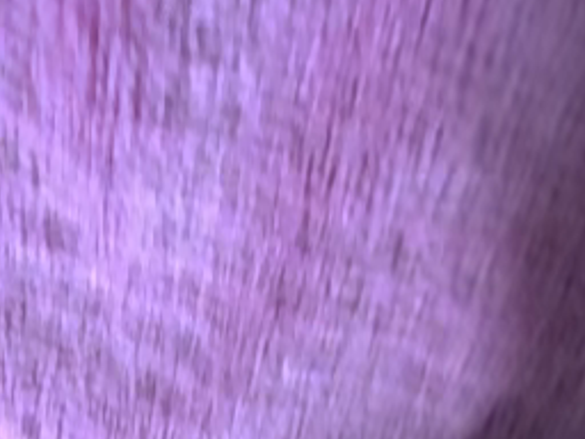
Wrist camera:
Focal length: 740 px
(1) What distance is the spot at x=227, y=142 from the camera at?
Solution: About 3.3in.
(2) What distance is the spot at x=483, y=277 from the camera at?
Solution: About 3.2in.
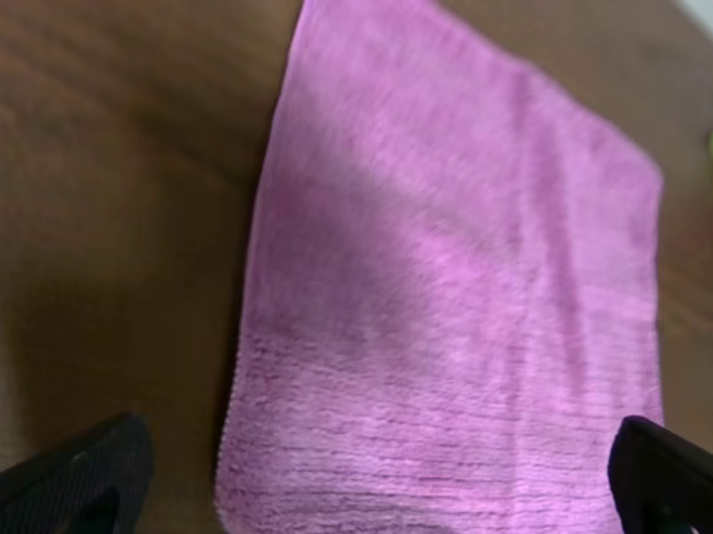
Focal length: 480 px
(3) What distance is the spot at x=600, y=137 from the camera at?
Solution: About 13.6in.
(4) What distance is the spot at x=645, y=27 from the camera at?
Solution: About 16.8in.
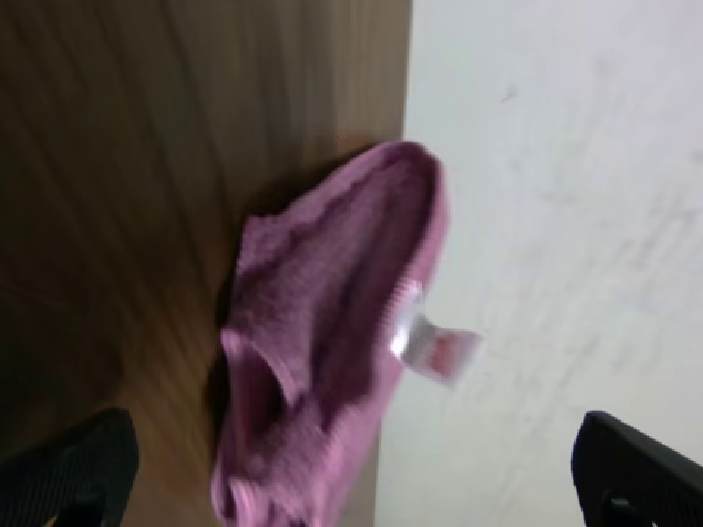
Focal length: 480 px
(5) What distance is the spot at x=630, y=281 from the camera at?
Solution: About 12.0in.
(6) What distance is the spot at x=612, y=354 from the camera at?
Solution: About 13.9in.
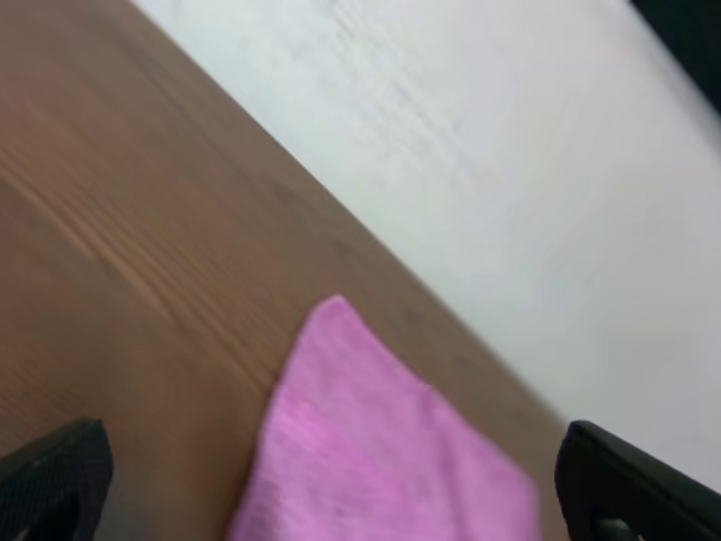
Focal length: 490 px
(7) What distance is the spot at x=99, y=493 from the camera at?
Solution: About 3.6in.
(8) What distance is the spot at x=711, y=263 from the camera at?
Solution: About 25.5in.
